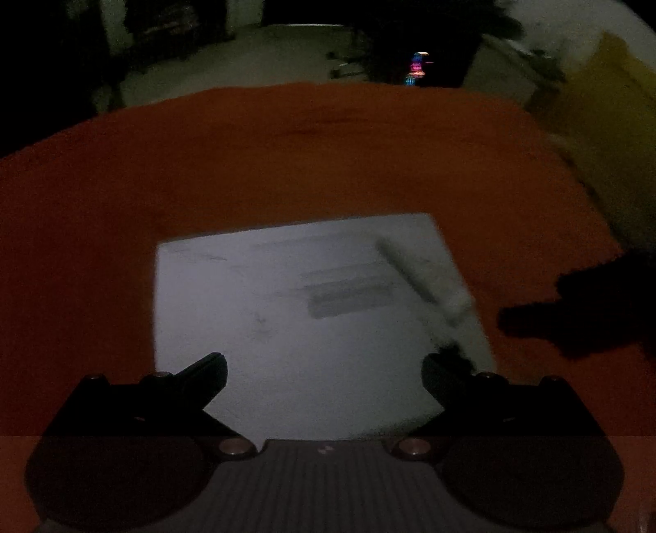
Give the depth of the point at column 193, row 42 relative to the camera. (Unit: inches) approximately 64.4 inches
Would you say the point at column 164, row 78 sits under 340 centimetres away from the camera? yep
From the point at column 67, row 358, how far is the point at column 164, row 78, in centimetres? approximately 205.9 centimetres
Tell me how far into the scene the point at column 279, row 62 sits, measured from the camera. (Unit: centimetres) approximately 159.9 centimetres
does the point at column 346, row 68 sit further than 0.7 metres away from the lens yep
